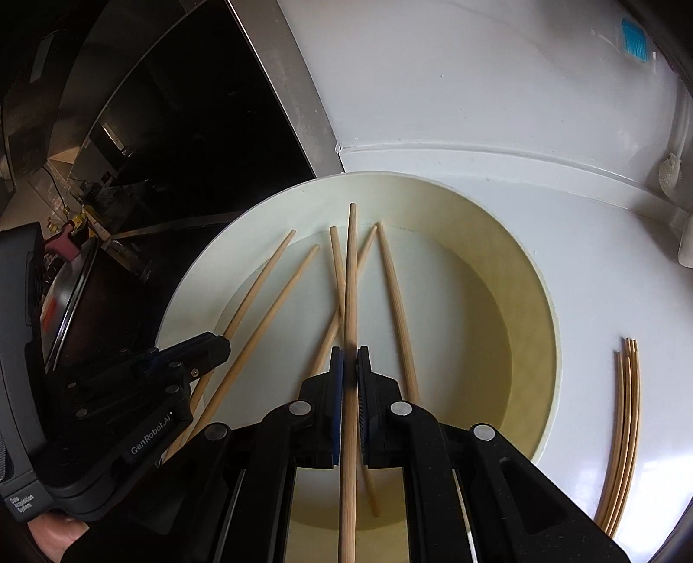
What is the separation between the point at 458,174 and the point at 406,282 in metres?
0.185

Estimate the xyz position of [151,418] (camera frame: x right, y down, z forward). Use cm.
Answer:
(-7.2, 4.5, 7.0)

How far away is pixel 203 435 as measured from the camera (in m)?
0.061

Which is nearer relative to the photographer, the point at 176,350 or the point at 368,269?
the point at 176,350

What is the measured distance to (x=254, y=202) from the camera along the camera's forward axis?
0.339 m

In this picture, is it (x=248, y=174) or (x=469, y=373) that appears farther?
(x=248, y=174)

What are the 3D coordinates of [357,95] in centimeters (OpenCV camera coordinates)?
(1.0, -23.1, 24.5)

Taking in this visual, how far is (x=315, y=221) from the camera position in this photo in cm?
25.2

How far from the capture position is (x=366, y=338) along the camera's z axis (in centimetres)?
19.5

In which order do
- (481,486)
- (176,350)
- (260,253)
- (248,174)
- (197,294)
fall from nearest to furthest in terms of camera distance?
(481,486) → (176,350) → (197,294) → (260,253) → (248,174)

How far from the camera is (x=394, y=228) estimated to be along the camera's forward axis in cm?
23.7

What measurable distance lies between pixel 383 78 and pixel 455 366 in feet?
0.954

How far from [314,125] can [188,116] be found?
0.512ft

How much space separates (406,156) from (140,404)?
1.131ft

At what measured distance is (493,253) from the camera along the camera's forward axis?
0.537 feet

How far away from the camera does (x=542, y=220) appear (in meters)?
0.228

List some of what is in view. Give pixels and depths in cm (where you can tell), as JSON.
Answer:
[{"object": "back wall", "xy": [477, 78]}, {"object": "pot lid", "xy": [74, 295]}, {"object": "bench", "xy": [607, 269]}, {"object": "round basin", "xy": [542, 347], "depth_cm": 11.6}]

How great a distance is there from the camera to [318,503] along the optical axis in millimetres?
141
